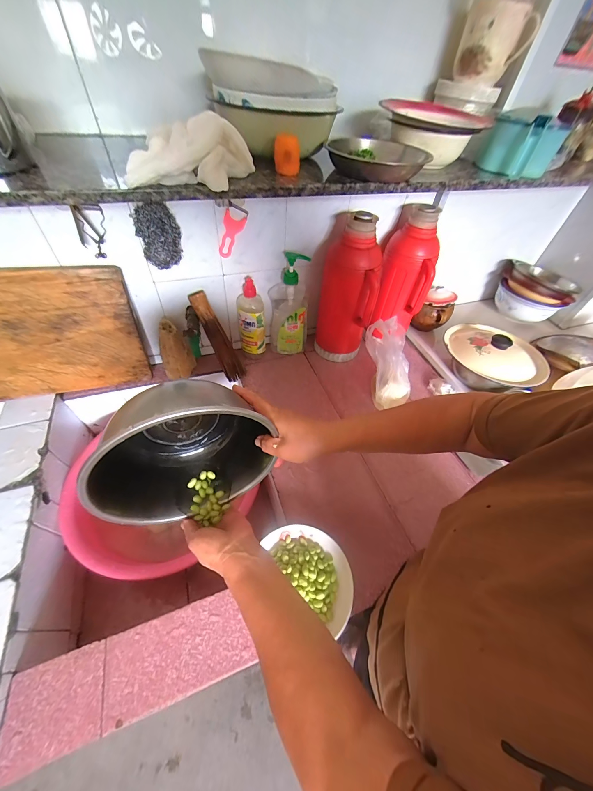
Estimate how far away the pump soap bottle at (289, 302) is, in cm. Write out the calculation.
Opposite edges: (290, 250), (285, 354)
Physical size ≈ 27.4 cm
Size in pixels = √((290 − 285)² + (354 − 250)²) = 104 px
Focal length ≈ 290 px
Depth = focal length × physical size ÷ size in pixels = 290 × 27.4 ÷ 104 = 76.4 cm
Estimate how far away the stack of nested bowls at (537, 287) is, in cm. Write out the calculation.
Opposite edges: (499, 272), (578, 295)
Physical size ≈ 27.2 cm
Size in pixels = √((578 − 499)² + (295 − 272)²) = 82 px
Depth = focal length × physical size ÷ size in pixels = 290 × 27.2 ÷ 82 = 96.2 cm
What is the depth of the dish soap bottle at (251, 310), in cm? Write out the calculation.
Opposite edges: (247, 276), (254, 355)
Physical size ≈ 21.0 cm
Size in pixels = √((254 − 247)² + (355 − 276)²) = 79 px
Depth = focal length × physical size ÷ size in pixels = 290 × 21.0 ÷ 79 = 77.1 cm
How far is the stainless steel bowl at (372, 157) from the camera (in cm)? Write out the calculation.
Opposite edges: (326, 148), (431, 159)
Physical size ≈ 16.9 cm
Size in pixels = √((431 − 326)² + (159 − 148)²) = 106 px
Depth = focal length × physical size ÷ size in pixels = 290 × 16.9 ÷ 106 = 46.2 cm
